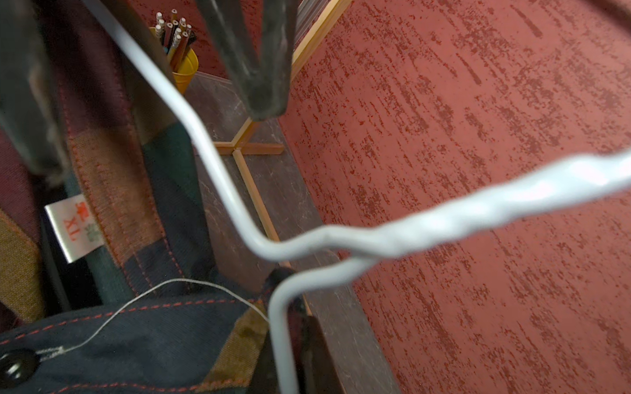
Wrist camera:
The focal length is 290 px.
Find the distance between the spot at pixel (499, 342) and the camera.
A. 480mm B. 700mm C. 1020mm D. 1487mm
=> A. 480mm
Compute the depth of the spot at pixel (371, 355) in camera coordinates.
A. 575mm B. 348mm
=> A. 575mm
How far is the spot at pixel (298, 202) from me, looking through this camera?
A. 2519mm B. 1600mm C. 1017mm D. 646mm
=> D. 646mm
